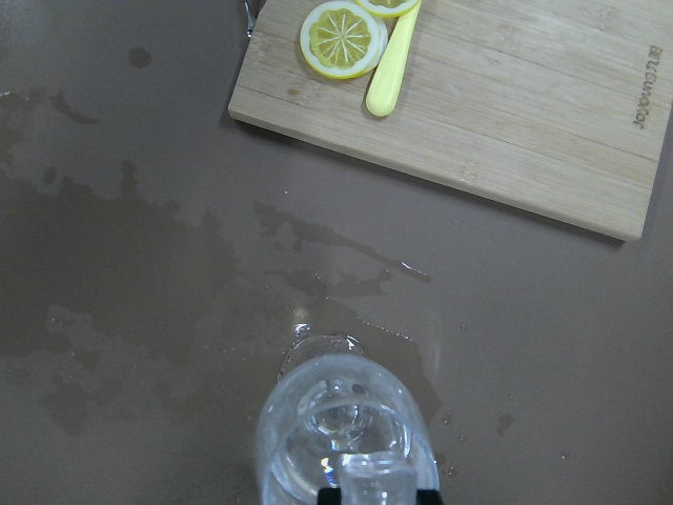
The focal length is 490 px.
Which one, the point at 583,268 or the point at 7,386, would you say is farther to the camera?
the point at 583,268

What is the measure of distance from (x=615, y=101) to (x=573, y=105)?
1.38 inches

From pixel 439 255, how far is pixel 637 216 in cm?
15.6

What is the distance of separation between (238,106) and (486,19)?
203 mm

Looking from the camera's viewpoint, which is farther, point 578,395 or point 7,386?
point 578,395

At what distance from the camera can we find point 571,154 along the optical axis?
374 millimetres

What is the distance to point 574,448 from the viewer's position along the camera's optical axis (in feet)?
1.226

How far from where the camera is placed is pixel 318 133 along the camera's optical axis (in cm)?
36.0

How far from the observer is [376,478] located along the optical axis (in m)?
0.149

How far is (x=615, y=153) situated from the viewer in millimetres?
377

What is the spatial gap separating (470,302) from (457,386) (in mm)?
65

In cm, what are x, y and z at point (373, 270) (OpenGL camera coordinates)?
(2.8, -1.5, -37.2)

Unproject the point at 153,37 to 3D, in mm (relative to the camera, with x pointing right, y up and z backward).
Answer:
(-142, 164, -373)

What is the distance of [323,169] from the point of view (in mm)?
375

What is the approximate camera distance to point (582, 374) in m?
0.378

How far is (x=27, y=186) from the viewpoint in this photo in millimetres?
358

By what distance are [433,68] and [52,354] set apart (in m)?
0.352

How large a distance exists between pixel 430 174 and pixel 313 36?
133 mm

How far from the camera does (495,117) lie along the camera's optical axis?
0.372 metres

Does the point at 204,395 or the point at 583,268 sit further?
the point at 583,268

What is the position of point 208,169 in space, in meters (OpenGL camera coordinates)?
(-0.098, 0.062, -0.369)
